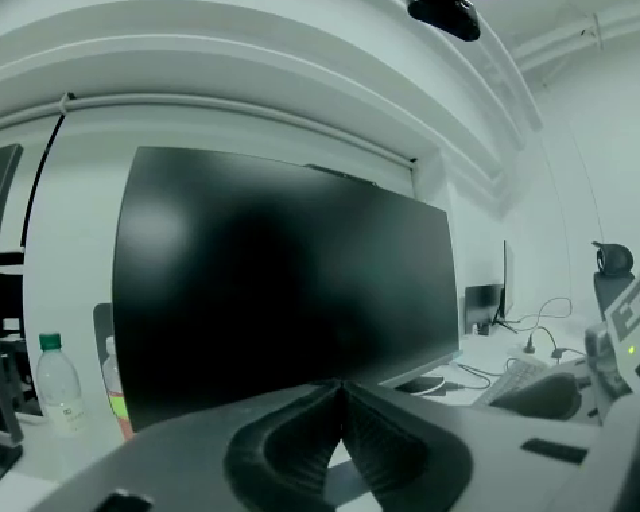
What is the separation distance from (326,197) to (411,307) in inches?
8.23

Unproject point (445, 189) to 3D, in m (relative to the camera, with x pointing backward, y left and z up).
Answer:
(-0.966, -0.657, 0.377)

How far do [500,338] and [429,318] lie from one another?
0.738m

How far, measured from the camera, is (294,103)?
0.762 meters

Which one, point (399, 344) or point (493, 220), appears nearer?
point (399, 344)

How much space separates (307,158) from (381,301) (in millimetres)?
751

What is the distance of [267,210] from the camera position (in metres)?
0.226

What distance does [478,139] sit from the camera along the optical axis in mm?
1117

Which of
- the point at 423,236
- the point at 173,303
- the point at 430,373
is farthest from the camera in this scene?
the point at 430,373

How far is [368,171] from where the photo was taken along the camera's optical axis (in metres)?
0.981

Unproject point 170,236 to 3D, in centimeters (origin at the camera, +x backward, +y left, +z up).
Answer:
(-17.8, 14.5, 2.3)

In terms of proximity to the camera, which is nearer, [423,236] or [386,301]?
[386,301]

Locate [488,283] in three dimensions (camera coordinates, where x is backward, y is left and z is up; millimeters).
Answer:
(-1073, -1103, -150)

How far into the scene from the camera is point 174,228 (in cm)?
18.2

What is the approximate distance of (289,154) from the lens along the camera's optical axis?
796mm

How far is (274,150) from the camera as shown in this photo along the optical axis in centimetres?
77.0

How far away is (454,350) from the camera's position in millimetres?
325

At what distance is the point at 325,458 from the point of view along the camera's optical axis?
7.2 cm

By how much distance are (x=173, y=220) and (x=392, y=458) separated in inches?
9.56

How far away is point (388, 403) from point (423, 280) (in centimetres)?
29.4

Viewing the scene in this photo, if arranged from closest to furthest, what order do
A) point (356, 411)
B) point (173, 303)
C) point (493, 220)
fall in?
point (356, 411) < point (173, 303) < point (493, 220)

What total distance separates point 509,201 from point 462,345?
1479mm

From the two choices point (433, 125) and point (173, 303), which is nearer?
point (173, 303)
